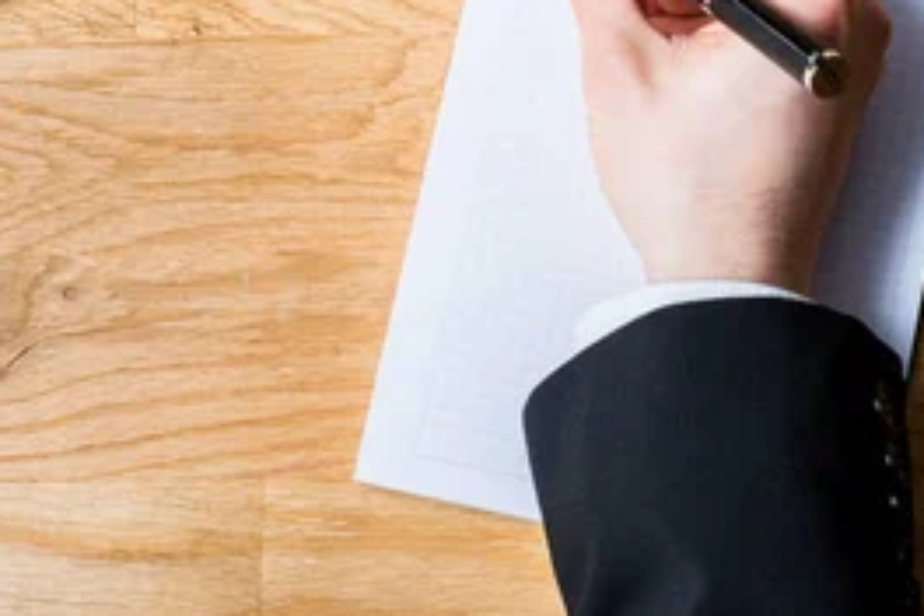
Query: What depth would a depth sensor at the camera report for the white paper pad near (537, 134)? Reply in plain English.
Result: About 33.7 inches.
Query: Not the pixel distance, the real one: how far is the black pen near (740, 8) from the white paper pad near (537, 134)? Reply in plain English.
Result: Just about 3.1 inches.
